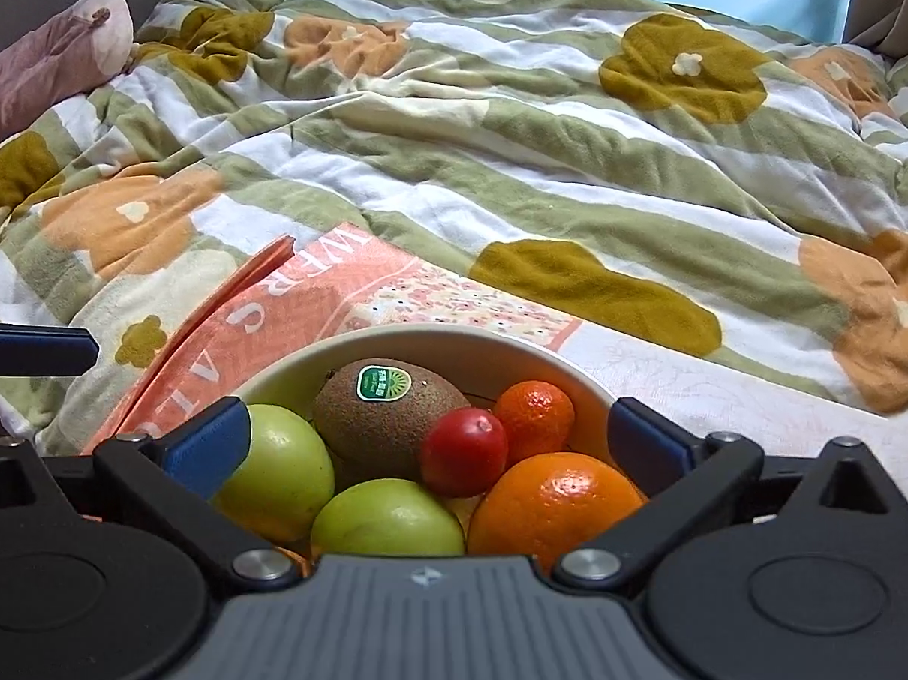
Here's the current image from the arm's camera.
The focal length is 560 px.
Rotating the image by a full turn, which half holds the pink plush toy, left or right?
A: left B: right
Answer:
A: left
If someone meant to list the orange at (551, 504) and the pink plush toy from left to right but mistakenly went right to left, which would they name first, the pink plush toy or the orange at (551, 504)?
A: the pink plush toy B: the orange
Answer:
B: the orange
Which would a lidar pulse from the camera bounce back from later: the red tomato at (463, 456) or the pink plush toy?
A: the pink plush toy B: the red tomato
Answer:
A: the pink plush toy
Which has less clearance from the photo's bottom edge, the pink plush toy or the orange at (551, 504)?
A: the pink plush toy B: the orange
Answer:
B: the orange
